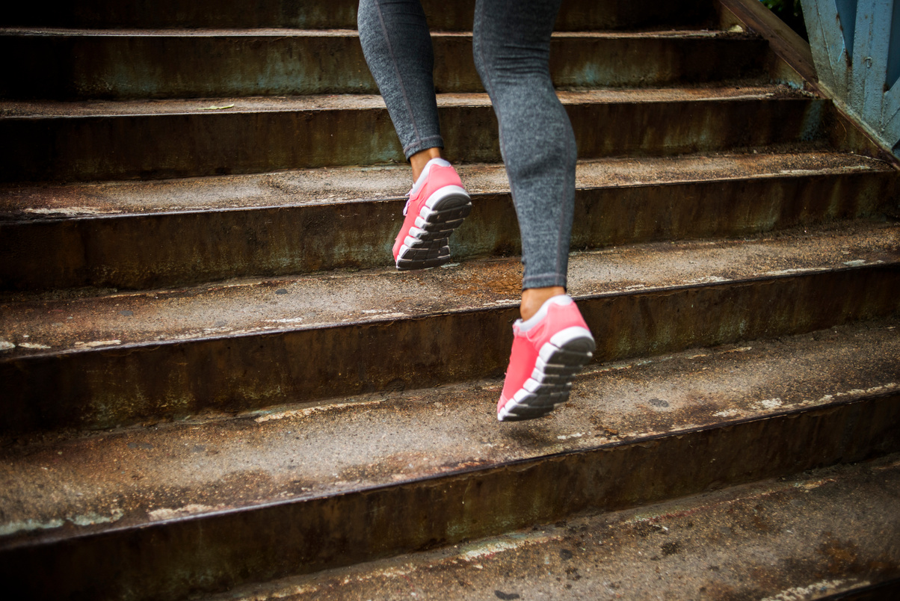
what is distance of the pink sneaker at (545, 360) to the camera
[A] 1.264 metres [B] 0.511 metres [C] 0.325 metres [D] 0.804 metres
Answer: A
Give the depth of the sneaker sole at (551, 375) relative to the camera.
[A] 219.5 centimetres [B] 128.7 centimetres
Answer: B
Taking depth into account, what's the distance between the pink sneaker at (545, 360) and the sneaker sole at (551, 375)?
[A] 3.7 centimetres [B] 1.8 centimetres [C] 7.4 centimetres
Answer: A
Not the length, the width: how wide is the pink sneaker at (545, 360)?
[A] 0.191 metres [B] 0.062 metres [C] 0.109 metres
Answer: C
